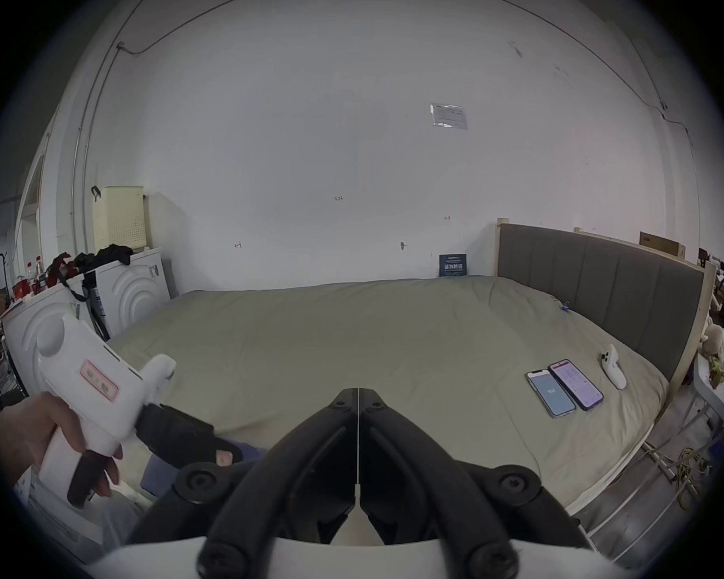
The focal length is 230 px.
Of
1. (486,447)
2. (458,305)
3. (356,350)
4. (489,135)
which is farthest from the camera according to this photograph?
(489,135)

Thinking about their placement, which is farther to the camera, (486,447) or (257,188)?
(257,188)

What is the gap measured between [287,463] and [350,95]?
148.9 centimetres

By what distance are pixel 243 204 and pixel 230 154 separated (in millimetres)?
347

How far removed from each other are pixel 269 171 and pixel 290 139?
0.218 m

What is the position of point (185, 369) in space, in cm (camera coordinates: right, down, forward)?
(-49.5, 22.2, 47.7)

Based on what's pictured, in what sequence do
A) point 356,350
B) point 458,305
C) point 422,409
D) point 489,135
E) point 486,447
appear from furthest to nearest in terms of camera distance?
1. point 489,135
2. point 458,305
3. point 356,350
4. point 422,409
5. point 486,447

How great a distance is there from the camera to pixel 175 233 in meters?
1.187

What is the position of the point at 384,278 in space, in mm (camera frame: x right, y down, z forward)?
(130, -61, 1295)

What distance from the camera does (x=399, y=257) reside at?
1263 millimetres

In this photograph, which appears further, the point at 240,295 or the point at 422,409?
the point at 240,295

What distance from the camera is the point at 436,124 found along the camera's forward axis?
3.389 feet

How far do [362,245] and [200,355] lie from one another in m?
0.959

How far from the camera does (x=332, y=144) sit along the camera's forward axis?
107.5 cm

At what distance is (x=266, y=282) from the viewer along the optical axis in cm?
129.3

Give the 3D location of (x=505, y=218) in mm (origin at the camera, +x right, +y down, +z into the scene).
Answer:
(865, -432, 1142)

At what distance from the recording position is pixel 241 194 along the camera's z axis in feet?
3.738

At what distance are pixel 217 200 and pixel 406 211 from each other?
113.9 centimetres

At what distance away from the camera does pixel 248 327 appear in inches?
28.68

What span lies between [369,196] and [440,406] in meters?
1.080

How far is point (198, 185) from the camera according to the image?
3.612ft

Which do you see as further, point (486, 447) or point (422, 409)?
point (422, 409)

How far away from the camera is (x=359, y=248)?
4.089 ft
